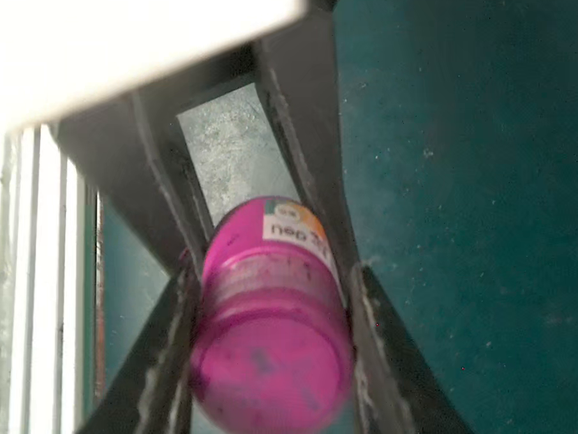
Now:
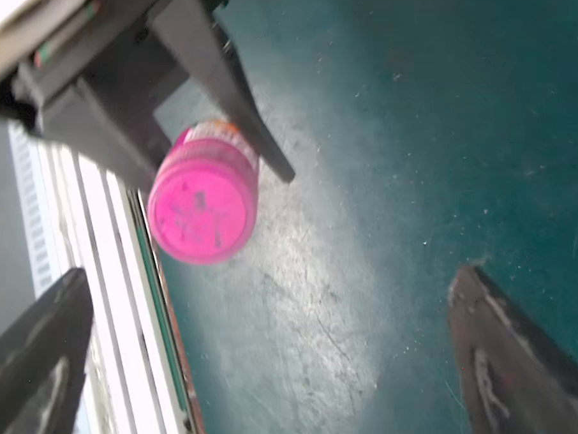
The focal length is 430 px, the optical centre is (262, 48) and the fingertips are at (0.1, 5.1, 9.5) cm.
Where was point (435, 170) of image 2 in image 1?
[443, 275]
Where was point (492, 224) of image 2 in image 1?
[491, 362]
